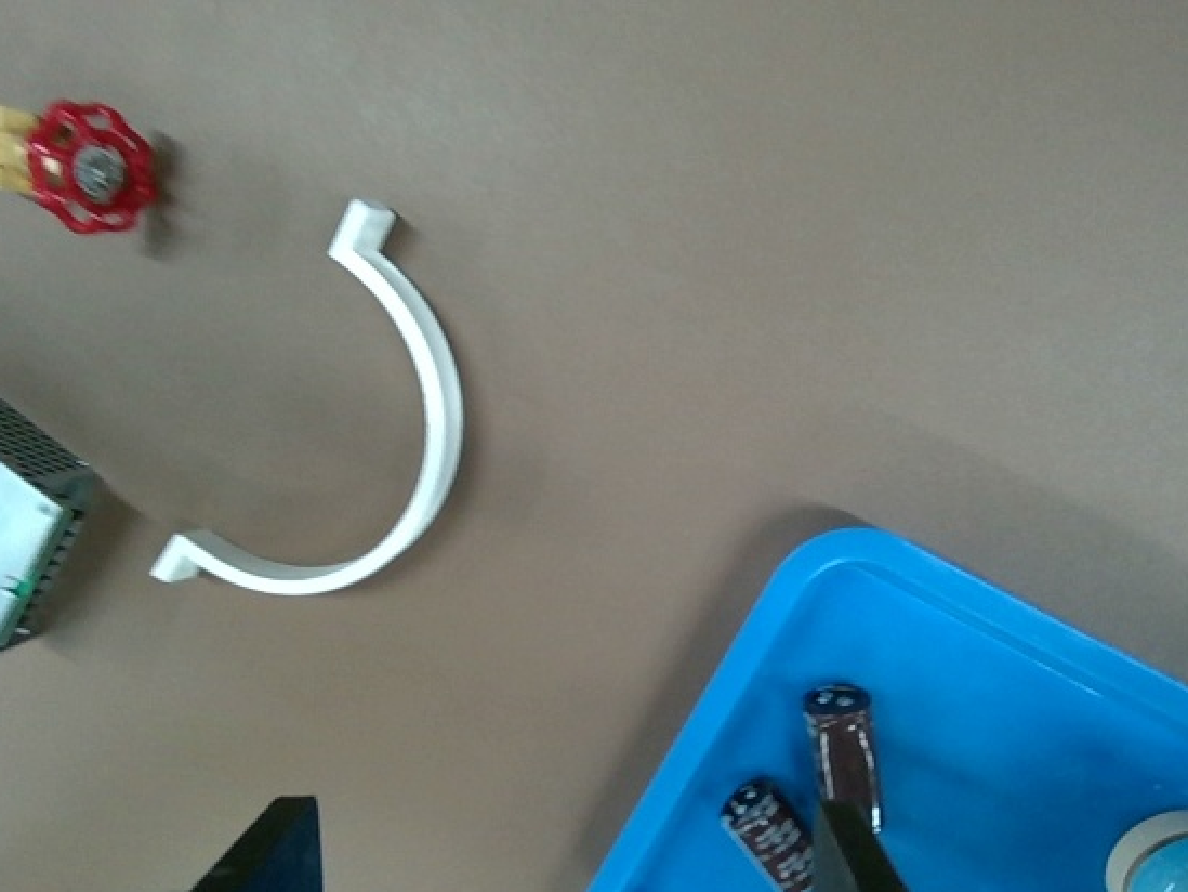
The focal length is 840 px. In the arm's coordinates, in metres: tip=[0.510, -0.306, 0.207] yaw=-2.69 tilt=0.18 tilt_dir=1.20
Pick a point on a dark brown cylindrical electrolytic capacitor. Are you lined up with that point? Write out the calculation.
Dark brown cylindrical electrolytic capacitor: pixel (836, 709)
Spot straight below the gripper: (661, 564)
Error right in the image: about 0.075 m
Error up in the image: about -0.055 m
Image right, in the arm's axes = (cos(yaw), sin(yaw)) = (cos(-2.69), sin(-2.69)) = (-0.900, -0.436)
Image up, in the arm's axes = (-sin(yaw), cos(yaw)) = (0.436, -0.900)
Move = error right * image right + error up * image up = 0.075 * (-0.900, -0.436) + (-0.055) * (0.436, -0.900) = (-0.091, 0.017) m
Target = tip + move = (0.510, -0.306) + (-0.091, 0.017) = (0.419, -0.289) m
Length of the move = sqrt((-0.091)^2 + 0.017^2) = 0.093 m
Lined up (within 0.02 m)? 0.093 >= 0.02, so no
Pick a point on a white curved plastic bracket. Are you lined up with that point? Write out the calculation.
White curved plastic bracket: pixel (191, 553)
Spot straight below the gripper: (661, 564)
Error right in the image: about -0.212 m
Error up in the image: about 0.008 m
Image right, in the arm's axes = (cos(yaw), sin(yaw)) = (cos(-2.69), sin(-2.69)) = (-0.900, -0.436)
Image up, in the arm's axes = (-sin(yaw), cos(yaw)) = (0.436, -0.900)
Move = error right * image right + error up * image up = -0.212 * (-0.900, -0.436) + 0.008 * (0.436, -0.900) = (0.194, 0.085) m
Target = tip + move = (0.510, -0.306) + (0.194, 0.085) = (0.704, -0.221) m
Length of the move = sqrt(0.194^2 + 0.085^2) = 0.212 m
Lined up (within 0.02 m)? 0.212 >= 0.02, so no
